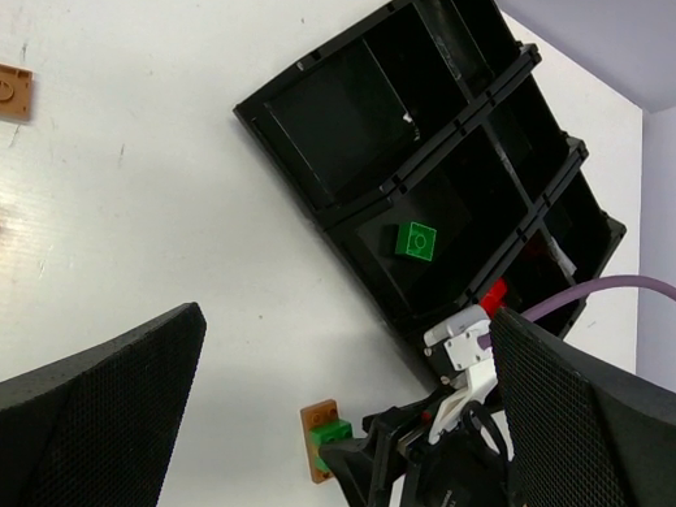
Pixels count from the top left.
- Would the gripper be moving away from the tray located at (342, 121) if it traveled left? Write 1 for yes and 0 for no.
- 0
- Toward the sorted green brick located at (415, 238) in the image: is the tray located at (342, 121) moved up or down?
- Down.
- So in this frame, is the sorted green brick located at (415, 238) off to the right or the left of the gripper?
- Right.
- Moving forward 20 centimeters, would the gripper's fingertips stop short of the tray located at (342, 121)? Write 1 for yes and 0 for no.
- 1
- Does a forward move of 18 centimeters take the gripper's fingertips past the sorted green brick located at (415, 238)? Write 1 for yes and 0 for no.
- 0
